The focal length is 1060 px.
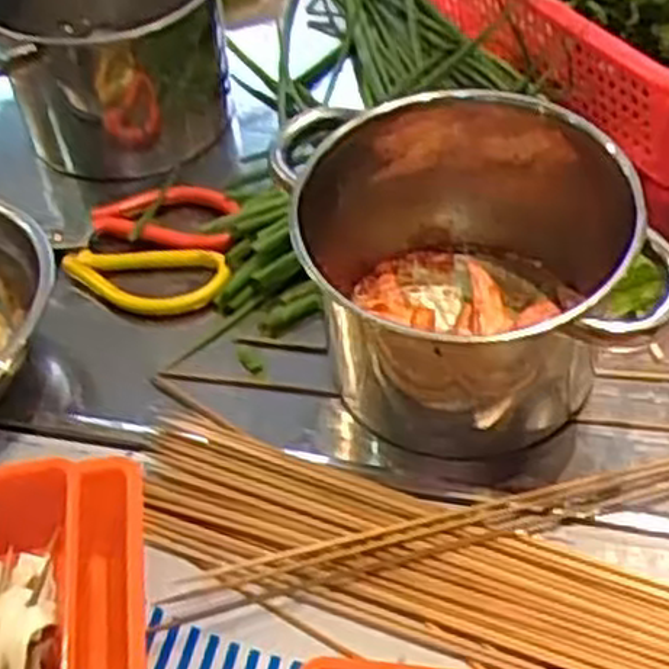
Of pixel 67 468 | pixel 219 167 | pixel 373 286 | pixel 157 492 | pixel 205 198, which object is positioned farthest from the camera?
pixel 219 167

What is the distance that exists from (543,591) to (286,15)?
0.657 meters

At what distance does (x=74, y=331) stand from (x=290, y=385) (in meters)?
0.166

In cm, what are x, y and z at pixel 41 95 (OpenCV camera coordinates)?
(-21.9, -17.8, 79.2)

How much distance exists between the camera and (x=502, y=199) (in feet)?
2.263

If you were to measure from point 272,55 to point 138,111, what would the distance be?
162 millimetres

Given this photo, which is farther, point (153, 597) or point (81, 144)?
point (81, 144)

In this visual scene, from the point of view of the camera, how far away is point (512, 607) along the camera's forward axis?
0.516m

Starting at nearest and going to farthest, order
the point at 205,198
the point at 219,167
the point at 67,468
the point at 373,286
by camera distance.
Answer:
the point at 67,468 → the point at 373,286 → the point at 205,198 → the point at 219,167

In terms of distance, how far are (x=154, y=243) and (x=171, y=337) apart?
0.075 meters

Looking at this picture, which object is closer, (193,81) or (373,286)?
(373,286)

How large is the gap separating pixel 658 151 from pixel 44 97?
44.4 centimetres

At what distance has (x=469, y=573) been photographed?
530mm

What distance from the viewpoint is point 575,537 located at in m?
0.547

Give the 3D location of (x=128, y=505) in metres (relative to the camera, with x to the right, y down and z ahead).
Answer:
(-0.104, 0.087, 0.534)

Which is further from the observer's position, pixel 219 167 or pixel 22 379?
pixel 219 167

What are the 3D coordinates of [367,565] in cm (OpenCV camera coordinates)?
(1.7, 11.7, 53.8)

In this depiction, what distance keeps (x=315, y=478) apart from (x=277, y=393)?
0.074m

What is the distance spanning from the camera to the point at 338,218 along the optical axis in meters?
0.650

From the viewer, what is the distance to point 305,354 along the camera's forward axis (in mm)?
651

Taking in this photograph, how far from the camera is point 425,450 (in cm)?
59.3

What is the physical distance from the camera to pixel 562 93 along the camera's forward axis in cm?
76.3

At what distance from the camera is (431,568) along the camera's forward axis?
0.533 metres
